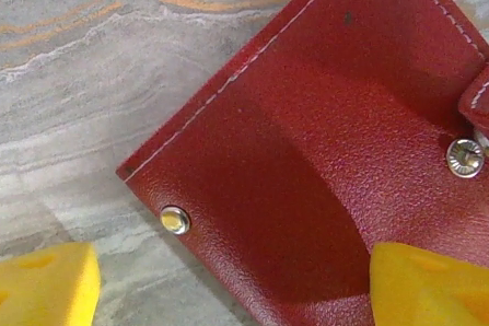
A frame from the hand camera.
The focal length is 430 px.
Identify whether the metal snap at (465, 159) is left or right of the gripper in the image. right
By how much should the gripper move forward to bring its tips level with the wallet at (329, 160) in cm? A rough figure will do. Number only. 1
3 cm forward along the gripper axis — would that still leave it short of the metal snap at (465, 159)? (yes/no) No
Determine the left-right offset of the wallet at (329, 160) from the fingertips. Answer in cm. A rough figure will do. right by 2
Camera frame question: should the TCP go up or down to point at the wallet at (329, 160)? up
